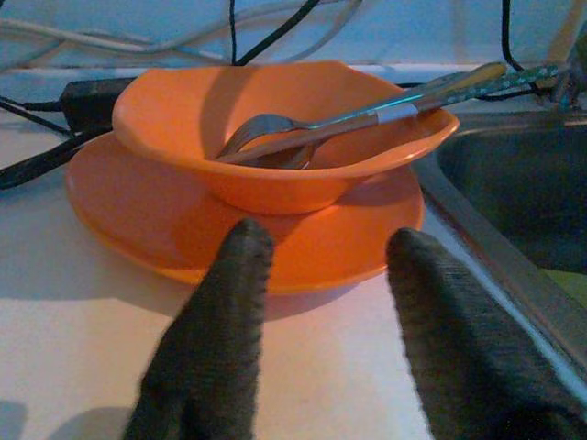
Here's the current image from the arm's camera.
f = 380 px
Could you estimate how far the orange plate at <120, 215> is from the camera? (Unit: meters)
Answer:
0.205m.
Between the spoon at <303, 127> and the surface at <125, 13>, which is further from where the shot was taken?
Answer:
The surface at <125, 13>.
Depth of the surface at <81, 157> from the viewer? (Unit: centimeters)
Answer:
24.0cm.
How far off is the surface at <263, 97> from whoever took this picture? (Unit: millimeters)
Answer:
284mm.
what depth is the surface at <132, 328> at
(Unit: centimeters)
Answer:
16.2cm.
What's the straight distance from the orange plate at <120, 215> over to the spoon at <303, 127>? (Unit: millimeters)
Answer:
119mm.
